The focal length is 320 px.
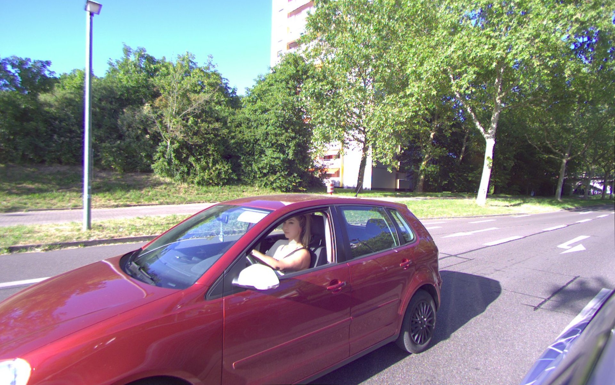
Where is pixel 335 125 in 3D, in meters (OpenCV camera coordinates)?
(2.16, -4.16, 21.73)

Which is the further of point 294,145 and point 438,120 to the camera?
point 438,120

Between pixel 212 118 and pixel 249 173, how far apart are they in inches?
193

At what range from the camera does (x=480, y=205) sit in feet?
69.4

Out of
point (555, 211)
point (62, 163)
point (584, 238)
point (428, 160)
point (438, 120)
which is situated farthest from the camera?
point (428, 160)

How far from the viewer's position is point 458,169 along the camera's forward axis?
40.7 metres

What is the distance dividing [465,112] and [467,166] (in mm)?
15864

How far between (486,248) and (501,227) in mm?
5647

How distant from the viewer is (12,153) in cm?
1677

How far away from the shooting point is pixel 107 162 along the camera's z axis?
18.2 meters

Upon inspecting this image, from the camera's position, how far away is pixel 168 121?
2093 centimetres

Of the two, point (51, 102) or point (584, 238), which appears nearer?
point (584, 238)

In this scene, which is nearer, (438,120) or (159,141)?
(159,141)

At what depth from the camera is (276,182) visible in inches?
874

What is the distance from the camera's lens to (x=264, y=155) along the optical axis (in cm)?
2260

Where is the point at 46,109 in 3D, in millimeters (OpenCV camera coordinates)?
(-14783, -4375, 18294)

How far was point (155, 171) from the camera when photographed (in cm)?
1921

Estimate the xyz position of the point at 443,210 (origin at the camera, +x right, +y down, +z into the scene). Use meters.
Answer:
(8.08, 1.19, 18.33)

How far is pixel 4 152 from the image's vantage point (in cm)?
1688

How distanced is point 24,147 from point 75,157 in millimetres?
2242

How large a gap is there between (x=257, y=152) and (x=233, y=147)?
5.46 feet

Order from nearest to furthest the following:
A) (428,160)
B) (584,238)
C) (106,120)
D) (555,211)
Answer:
(584,238)
(106,120)
(555,211)
(428,160)

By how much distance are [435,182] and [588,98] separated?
17.5 m
